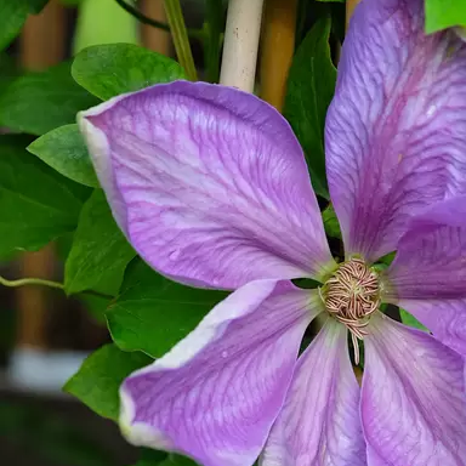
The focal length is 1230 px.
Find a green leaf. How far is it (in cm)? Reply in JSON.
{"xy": [312, 98], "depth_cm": 34.2}
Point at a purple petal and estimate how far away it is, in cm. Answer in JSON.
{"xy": [401, 120], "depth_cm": 31.2}
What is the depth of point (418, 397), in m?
0.325
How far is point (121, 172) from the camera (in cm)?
29.4
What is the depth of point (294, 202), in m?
0.320
